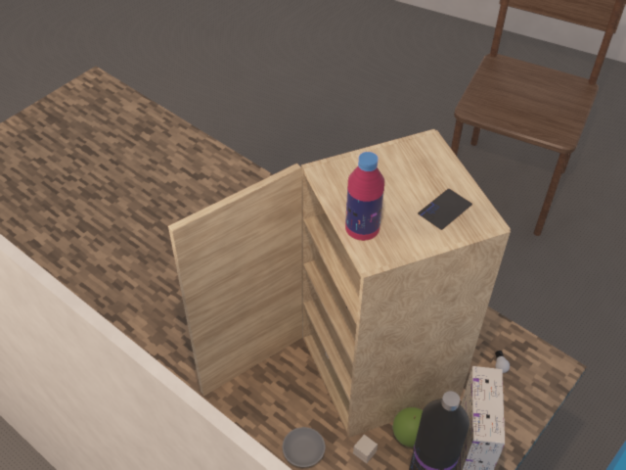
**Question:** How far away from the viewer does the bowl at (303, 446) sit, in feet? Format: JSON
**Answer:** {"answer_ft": 5.4}

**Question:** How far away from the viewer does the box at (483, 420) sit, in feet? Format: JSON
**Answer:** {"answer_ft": 4.8}

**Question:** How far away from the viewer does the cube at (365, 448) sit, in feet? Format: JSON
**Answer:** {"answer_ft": 5.3}

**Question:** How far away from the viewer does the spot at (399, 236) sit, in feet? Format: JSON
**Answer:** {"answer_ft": 4.3}

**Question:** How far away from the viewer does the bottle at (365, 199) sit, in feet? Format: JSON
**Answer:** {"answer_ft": 4.0}

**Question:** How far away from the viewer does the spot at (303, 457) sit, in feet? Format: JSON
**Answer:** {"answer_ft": 5.4}

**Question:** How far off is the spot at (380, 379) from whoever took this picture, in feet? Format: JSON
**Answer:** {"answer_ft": 5.0}

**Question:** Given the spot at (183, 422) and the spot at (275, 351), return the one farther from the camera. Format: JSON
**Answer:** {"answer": "spot at (275, 351)"}

